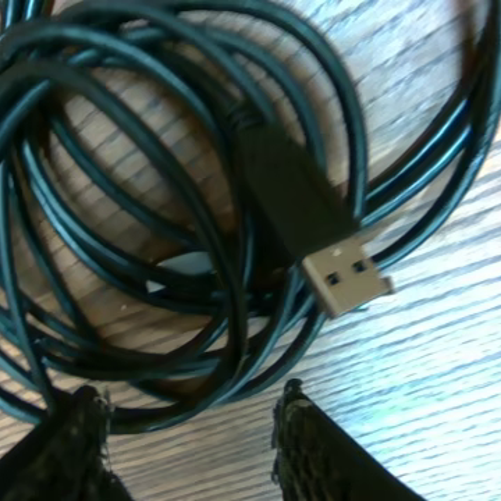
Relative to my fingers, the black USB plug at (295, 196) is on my right.
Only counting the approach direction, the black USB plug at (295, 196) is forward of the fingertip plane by 18 mm.
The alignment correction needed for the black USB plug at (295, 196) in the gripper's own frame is 21 mm right and 41 mm up.
